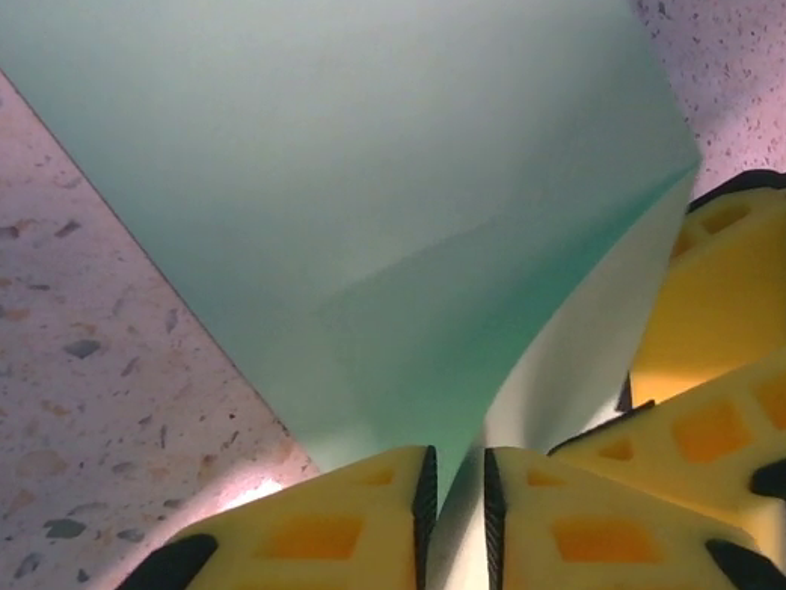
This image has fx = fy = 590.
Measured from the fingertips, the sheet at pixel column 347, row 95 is 7 cm away.
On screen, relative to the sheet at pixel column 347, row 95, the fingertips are lower.
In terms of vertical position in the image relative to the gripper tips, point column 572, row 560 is further down.
